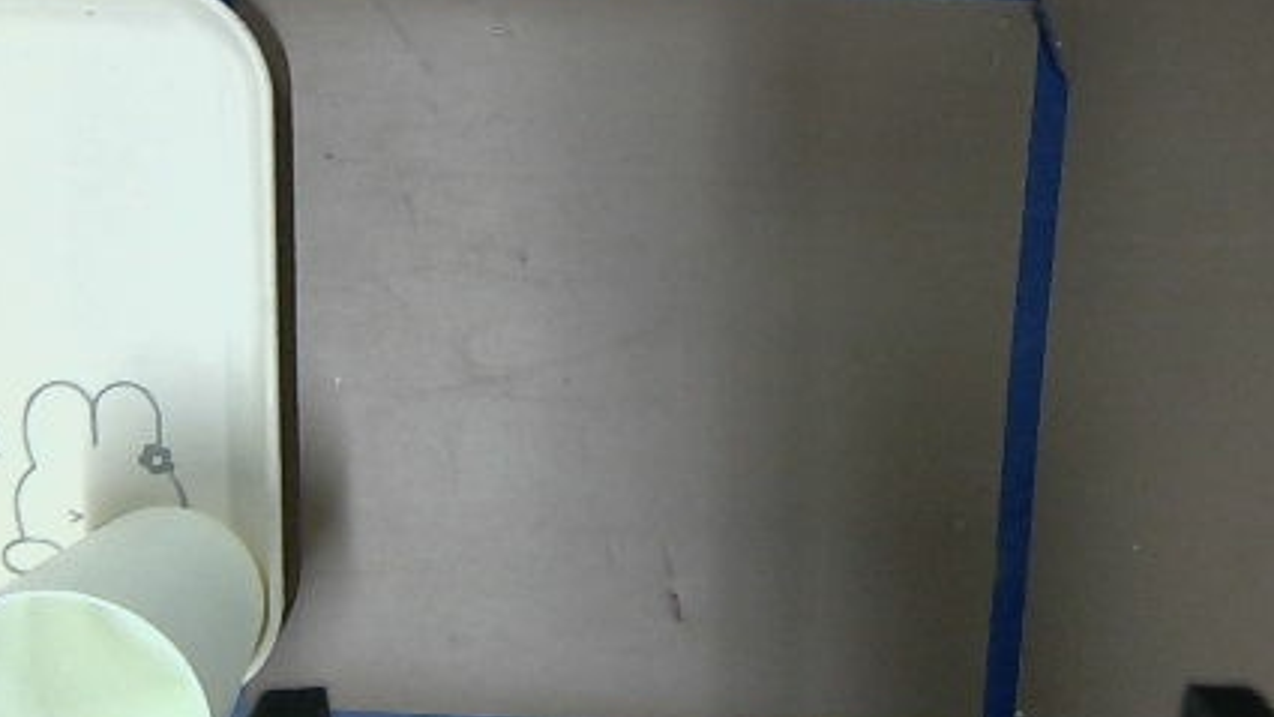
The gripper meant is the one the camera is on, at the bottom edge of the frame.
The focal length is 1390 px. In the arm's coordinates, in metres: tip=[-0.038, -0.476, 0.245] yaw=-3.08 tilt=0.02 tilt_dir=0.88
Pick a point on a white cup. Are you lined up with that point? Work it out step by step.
White cup: pixel (70, 706)
Where the gripper would land: (723, 298)
Offset right in the picture: about -0.190 m
Offset up in the picture: about -0.110 m
Picture right, in the arm's axes = (cos(yaw), sin(yaw)) = (cos(-3.08), sin(-3.08)) = (-0.998, -0.062)
Picture up, in the arm's axes = (-sin(yaw), cos(yaw)) = (0.062, -0.998)
Move = offset right * picture right + offset up * picture up = -0.190 * (-0.998, -0.062) + (-0.110) * (0.062, -0.998) = (0.183, 0.122) m
Target = tip + move = (-0.038, -0.476) + (0.183, 0.122) = (0.145, -0.354) m
Length of the move = sqrt(0.183^2 + 0.122^2) = 0.220 m
Lined up (within 0.02 m)? 0.220 >= 0.02, so no
